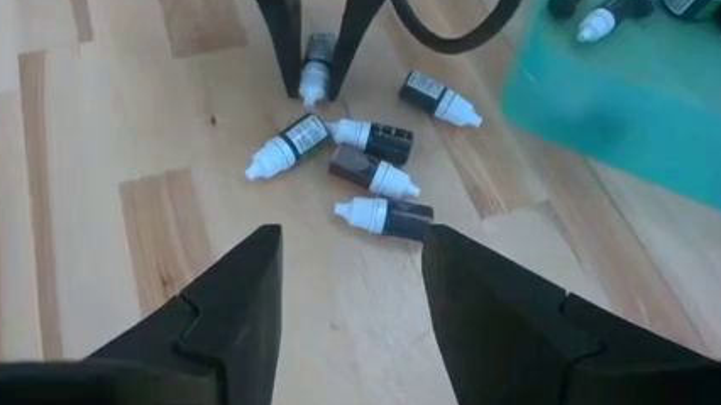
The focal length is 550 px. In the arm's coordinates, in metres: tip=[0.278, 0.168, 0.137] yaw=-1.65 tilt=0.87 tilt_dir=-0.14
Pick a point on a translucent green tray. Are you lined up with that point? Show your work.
Translucent green tray: at (718, 90)
Where the gripper would land if lowered straight down: (295, 362)
Offset right in the image ≈ 0.270 m
Offset up in the image ≈ 0.169 m
Image right, in the arm's axes = (cos(yaw), sin(yaw)) = (cos(-1.65), sin(-1.65)) = (-0.079, -0.997)
Image up, in the arm's axes = (-sin(yaw), cos(yaw)) = (0.997, -0.079)
Move = offset right * image right + offset up * image up = 0.270 * (-0.079, -0.997) + 0.169 * (0.997, -0.079) = (0.147, -0.283) m
New position = tip + move = (0.278, 0.168) + (0.147, -0.283) = (0.425, -0.115) m
Length of the move = sqrt(0.147^2 + (-0.283)^2) = 0.319 m
Lined up (within 0.02 m)? 0.319 >= 0.02, so no
